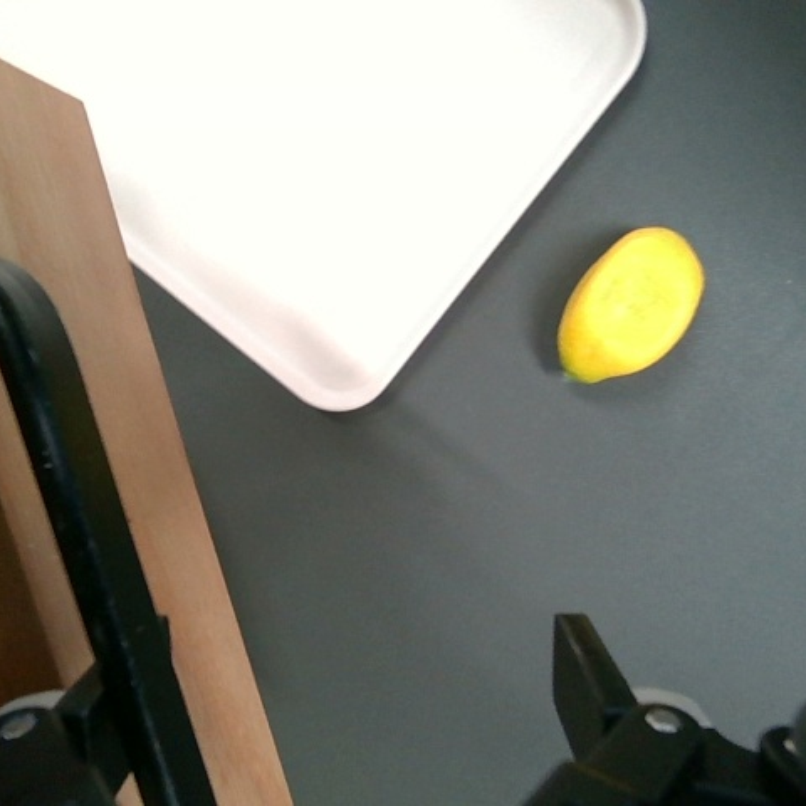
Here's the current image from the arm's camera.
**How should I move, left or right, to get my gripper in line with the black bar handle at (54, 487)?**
left

